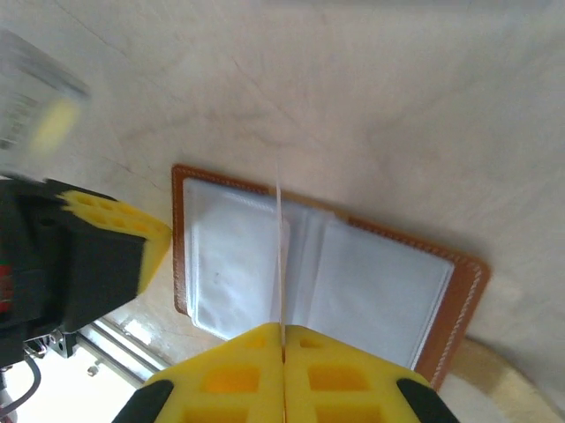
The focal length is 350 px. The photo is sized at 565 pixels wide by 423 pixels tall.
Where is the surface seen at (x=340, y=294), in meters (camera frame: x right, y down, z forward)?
(0.030, 0.040, 0.170)

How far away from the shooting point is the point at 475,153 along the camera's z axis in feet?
0.41

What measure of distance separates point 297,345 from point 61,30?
22.9 centimetres

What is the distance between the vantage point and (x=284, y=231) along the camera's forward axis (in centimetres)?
16.2

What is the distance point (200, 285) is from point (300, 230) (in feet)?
0.26

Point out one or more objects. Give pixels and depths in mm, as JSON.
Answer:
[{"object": "thin credit card", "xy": [281, 248], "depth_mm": 165}]

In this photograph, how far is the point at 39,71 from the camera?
114 mm

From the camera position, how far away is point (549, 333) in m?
0.13

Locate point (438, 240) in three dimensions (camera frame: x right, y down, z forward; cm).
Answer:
(6.6, 1.1, 14.2)

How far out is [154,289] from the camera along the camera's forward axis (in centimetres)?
25.0

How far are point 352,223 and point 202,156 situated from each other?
0.285ft

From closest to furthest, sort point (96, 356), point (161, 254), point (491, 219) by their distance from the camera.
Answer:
point (491, 219) → point (161, 254) → point (96, 356)

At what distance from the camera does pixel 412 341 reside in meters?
0.16

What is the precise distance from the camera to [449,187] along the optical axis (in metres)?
0.13

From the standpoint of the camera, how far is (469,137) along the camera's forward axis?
0.405ft

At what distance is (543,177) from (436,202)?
0.04m

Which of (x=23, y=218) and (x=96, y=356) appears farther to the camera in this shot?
(x=96, y=356)

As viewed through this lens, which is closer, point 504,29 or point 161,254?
point 504,29
